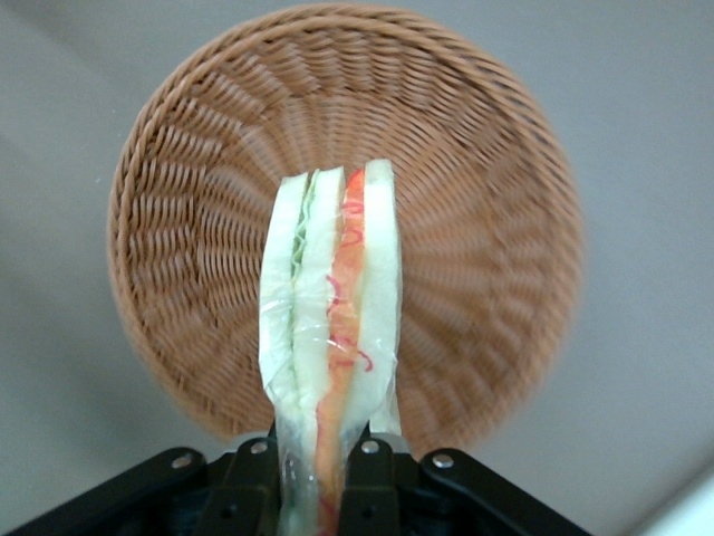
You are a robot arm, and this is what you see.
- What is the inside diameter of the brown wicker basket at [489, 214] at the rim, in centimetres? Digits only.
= 26.6
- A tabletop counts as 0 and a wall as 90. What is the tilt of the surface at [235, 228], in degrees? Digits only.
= 4
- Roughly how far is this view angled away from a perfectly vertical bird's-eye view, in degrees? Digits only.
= 11
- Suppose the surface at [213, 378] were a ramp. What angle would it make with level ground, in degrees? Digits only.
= 55
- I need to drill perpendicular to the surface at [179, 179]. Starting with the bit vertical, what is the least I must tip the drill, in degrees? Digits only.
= 59
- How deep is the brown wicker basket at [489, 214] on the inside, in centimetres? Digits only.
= 4.5
